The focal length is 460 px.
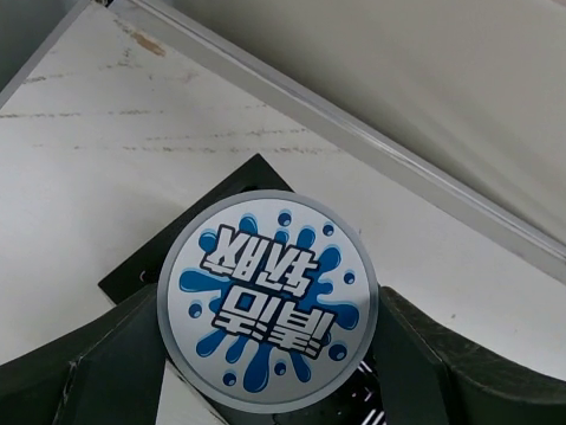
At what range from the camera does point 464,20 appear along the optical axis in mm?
327

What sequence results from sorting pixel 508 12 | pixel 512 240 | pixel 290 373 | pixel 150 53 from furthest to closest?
pixel 512 240 → pixel 150 53 → pixel 508 12 → pixel 290 373

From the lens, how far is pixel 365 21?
14.84 inches

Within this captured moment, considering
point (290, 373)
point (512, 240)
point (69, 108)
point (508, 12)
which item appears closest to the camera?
point (290, 373)

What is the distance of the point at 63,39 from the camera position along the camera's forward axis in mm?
383

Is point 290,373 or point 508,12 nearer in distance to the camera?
point 290,373

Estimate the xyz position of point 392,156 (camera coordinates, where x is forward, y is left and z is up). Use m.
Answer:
(0.452, -0.107, 0.053)

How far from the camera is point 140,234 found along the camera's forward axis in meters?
0.352

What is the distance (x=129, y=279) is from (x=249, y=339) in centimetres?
11.2

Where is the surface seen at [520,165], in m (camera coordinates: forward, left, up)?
(0.416, -0.214, 0.042)

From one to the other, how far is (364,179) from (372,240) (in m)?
0.058

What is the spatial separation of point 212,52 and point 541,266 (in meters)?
0.381

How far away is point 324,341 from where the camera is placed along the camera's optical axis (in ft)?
0.416

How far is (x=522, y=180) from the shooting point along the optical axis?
0.432 metres

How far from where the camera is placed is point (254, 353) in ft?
0.411

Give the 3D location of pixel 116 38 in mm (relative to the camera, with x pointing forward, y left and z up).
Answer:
(397, 139, 145)

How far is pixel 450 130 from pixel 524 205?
0.386 feet

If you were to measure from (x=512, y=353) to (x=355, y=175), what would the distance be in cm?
21.9

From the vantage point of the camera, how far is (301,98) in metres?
0.445

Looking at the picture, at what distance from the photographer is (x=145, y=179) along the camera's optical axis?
0.367 m

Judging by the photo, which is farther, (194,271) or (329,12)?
(329,12)

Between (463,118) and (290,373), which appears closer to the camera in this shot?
(290,373)

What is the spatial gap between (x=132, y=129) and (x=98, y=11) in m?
0.111
